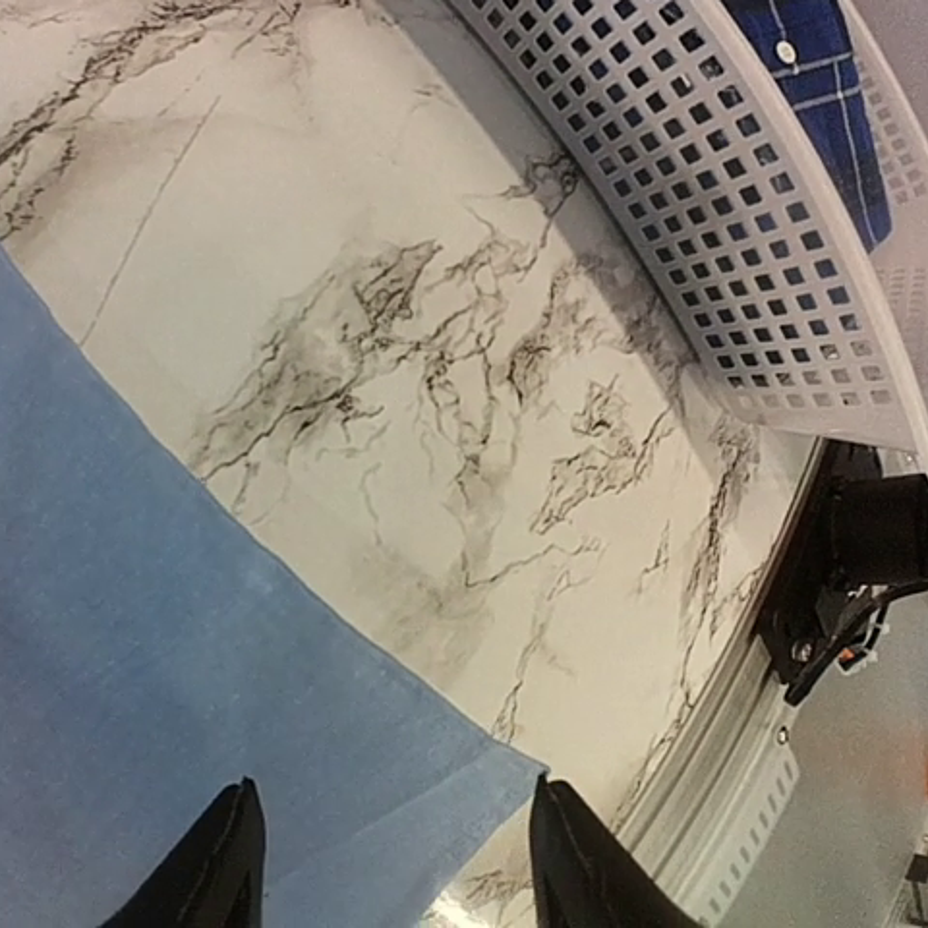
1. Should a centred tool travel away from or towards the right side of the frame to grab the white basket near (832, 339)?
towards
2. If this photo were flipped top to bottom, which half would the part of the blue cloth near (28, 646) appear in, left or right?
left
